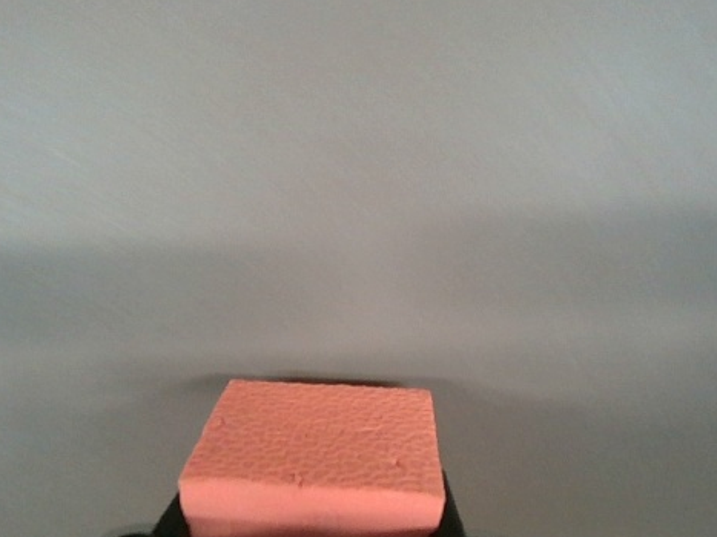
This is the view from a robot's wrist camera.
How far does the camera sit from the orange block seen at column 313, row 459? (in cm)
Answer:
approximately 13.6 cm
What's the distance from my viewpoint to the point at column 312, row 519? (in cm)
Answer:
approximately 12.6 cm
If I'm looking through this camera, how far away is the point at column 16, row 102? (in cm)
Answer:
approximately 18.5 cm
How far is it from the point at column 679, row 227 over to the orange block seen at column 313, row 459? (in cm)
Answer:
approximately 13.0 cm
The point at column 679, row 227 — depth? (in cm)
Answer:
approximately 18.1 cm
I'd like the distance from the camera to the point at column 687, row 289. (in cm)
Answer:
approximately 18.2 cm
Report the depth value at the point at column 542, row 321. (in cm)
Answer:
approximately 18.5 cm
